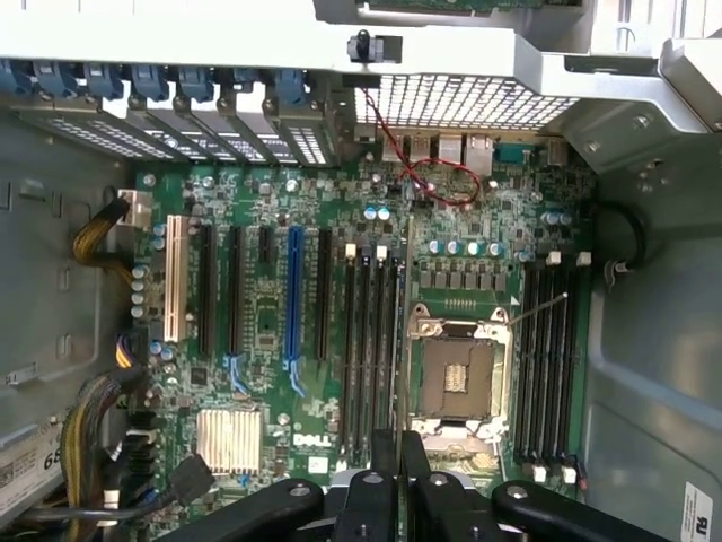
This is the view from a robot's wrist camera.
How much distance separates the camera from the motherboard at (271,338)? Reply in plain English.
32 cm, roughly.
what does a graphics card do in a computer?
it handles drawing the images that show up on your screen.
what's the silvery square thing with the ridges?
it's a heatsink.
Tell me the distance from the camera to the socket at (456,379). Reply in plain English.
I'd estimate 32 cm.
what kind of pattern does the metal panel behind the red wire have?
it has a grid of small holes punched through it.
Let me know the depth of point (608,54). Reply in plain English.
Its depth is about 17 cm.
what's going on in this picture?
a black gripper is reaching into an open computer case with a green circuit board and a bunch of slots and cables inside.
